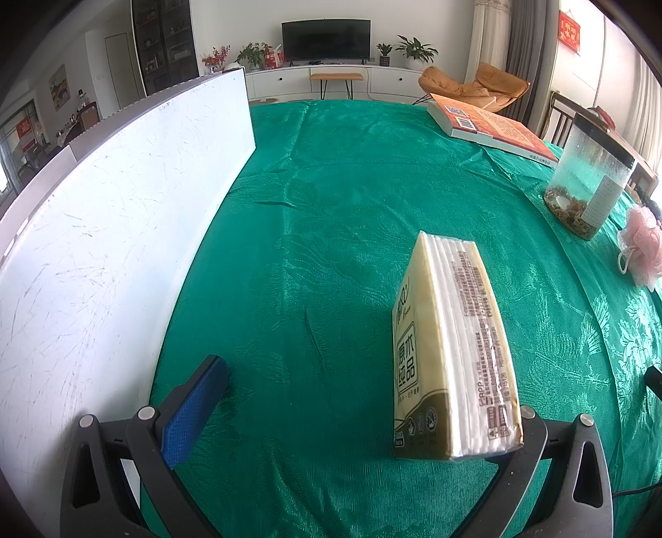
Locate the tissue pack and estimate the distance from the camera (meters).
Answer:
(450, 352), 0.062 meters

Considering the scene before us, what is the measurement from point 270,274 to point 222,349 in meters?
0.050

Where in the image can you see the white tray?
(116, 198)

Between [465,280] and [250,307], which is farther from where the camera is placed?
[250,307]

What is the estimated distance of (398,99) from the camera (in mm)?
2006

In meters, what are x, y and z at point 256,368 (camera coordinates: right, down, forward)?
(-0.036, 0.039, 0.110)

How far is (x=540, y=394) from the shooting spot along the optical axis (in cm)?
9.4

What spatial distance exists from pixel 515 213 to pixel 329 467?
0.777 feet

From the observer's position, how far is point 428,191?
0.629ft

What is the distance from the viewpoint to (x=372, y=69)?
178.7 centimetres

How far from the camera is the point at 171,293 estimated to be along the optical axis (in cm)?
12.7

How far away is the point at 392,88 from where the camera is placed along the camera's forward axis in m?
1.927

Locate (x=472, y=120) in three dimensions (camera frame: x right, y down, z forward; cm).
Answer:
(20.2, -24.1, 27.5)

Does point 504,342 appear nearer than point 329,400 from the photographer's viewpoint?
Yes

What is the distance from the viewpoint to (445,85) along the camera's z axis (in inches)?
53.80

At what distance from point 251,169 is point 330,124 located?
5.53 inches

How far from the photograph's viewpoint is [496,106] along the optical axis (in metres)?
1.212

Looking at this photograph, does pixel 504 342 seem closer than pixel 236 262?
Yes

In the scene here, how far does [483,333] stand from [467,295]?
1.3 centimetres
